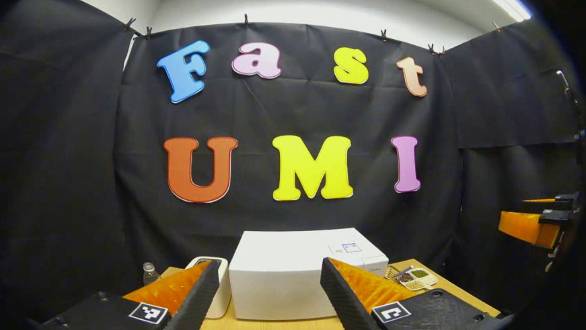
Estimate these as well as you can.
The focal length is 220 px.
closer to camera (the microwave at (290, 272) vs point (276, 184)) - the microwave at (290, 272)
point (183, 56) distance from the microwave at (290, 272) - 1.01 meters
point (276, 184) → point (227, 139) length - 0.28 meters
point (183, 56) camera distance - 0.76 meters
depth reading for point (253, 227) - 0.80 meters
point (288, 218) range from camera - 0.83 meters
